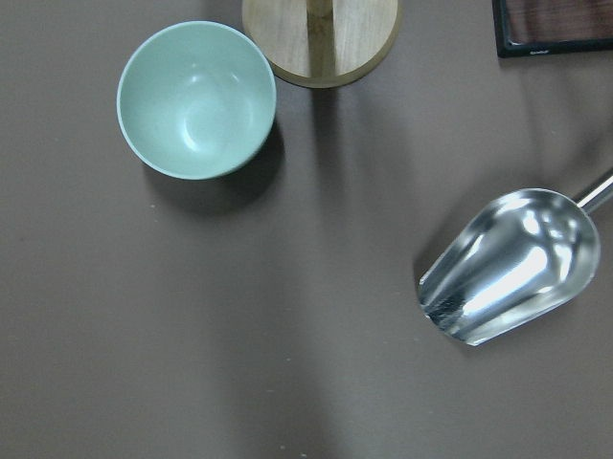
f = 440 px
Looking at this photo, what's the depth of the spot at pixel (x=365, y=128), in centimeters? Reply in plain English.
The estimated depth of the spot at pixel (x=365, y=128) from the camera is 40.9 centimeters.
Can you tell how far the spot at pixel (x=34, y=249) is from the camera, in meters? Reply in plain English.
The spot at pixel (x=34, y=249) lies at roughly 0.422 meters from the camera.
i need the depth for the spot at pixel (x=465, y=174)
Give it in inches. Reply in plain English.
In camera coordinates, the spot at pixel (x=465, y=174) has a depth of 15.7 inches.
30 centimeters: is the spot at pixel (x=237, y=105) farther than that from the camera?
Yes
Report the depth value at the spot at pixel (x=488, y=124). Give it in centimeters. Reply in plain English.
The estimated depth of the spot at pixel (x=488, y=124) from the camera is 40.2 centimeters.
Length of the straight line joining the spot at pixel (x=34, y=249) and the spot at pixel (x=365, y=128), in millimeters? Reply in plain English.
The straight-line distance between the spot at pixel (x=34, y=249) and the spot at pixel (x=365, y=128) is 334 millimeters.
